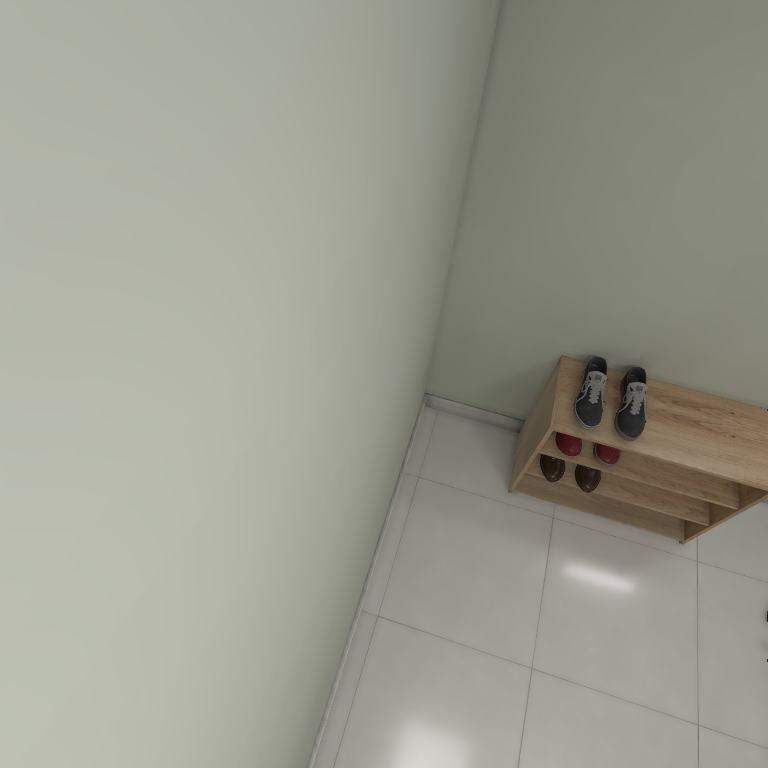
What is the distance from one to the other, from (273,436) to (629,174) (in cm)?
130.8

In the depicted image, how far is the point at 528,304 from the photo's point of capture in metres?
1.843

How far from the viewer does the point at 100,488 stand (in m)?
0.221

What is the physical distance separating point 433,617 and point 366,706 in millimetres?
390

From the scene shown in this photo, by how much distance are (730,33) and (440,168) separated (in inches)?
26.81

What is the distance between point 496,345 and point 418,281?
3.442 ft

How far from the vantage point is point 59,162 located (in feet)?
0.515

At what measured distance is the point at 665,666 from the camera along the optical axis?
201.9 cm

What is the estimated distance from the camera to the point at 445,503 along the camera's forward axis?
91.53 inches

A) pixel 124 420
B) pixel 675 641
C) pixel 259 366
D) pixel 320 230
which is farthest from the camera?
pixel 675 641

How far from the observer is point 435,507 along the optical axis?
231.4 cm

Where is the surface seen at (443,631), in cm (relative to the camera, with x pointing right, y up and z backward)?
(22.8, -94.7, -205.5)

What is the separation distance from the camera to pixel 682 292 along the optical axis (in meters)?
1.611

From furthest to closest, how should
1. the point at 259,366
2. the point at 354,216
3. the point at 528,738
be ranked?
the point at 528,738 > the point at 354,216 > the point at 259,366

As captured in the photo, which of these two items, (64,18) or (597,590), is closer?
(64,18)

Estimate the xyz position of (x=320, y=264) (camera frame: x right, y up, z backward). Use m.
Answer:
(-0.050, 0.095, -0.426)

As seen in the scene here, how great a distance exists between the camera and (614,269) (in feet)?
5.306

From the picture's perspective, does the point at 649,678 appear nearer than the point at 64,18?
No

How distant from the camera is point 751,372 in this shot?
5.874 feet

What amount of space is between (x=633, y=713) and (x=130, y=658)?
2202mm

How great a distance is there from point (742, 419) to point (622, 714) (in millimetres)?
1137

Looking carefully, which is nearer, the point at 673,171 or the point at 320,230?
the point at 320,230

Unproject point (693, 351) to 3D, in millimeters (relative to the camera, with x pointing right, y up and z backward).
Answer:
(1032, 108, -1792)
